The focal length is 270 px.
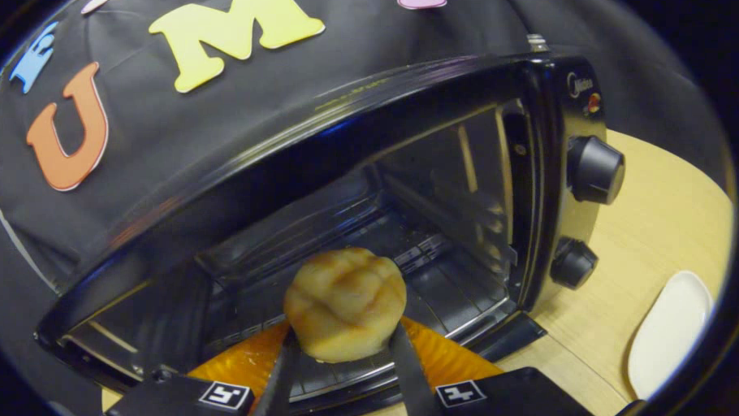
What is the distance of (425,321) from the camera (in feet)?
0.562

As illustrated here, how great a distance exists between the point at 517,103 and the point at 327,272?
0.120 meters

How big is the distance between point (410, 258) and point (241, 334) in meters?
0.179

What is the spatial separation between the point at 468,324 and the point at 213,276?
29.4 cm

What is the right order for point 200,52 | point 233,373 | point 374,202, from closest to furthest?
point 233,373 → point 374,202 → point 200,52

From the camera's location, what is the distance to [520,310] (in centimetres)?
15.5

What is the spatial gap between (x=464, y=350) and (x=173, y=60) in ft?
2.275

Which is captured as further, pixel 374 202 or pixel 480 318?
pixel 374 202

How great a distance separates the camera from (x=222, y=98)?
1.413 ft

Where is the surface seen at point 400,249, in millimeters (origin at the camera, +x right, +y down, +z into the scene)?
(31, 46, 248)

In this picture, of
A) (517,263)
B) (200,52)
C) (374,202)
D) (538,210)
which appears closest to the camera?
(538,210)

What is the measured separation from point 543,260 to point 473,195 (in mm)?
61

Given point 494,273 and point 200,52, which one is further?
point 200,52

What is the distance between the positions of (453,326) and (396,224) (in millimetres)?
146

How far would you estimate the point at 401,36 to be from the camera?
493 mm

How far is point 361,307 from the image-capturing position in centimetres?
11.0

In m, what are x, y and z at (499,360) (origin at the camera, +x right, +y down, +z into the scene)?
(0.097, 0.119, 0.136)

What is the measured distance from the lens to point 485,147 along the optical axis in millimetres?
110

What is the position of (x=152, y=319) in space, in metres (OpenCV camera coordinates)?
(-0.167, 0.097, 0.129)

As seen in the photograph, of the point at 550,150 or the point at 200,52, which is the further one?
the point at 200,52

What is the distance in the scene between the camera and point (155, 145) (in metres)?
0.396

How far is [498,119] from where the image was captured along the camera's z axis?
0.092 m

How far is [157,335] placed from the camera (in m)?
0.122
